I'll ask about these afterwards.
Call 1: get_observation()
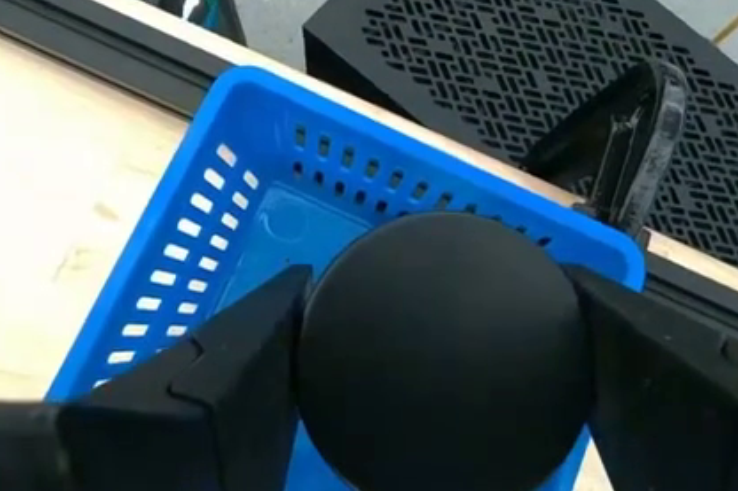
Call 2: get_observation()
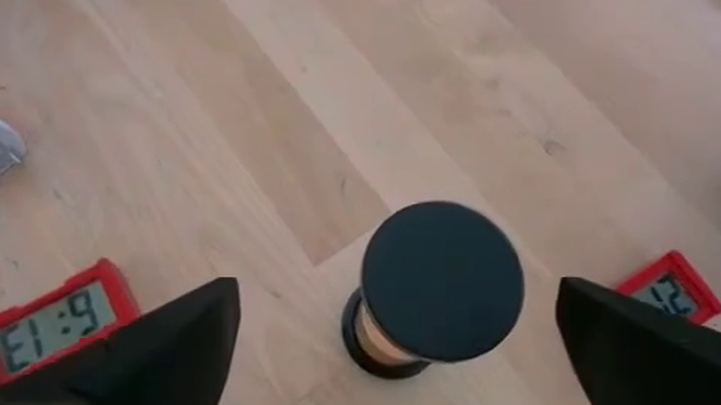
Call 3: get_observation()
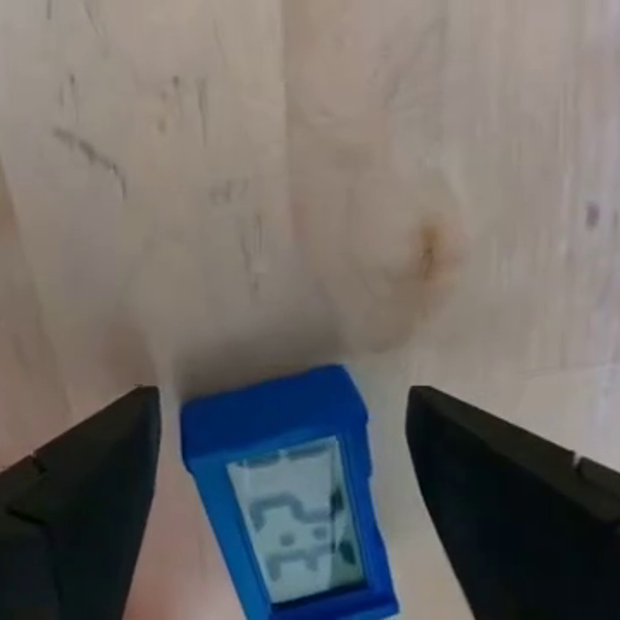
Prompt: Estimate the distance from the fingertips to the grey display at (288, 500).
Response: Roughly 0.8 inches.

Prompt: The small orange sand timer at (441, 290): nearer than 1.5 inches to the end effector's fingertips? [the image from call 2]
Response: Yep

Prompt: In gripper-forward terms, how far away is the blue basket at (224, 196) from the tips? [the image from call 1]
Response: 2.1 inches more.

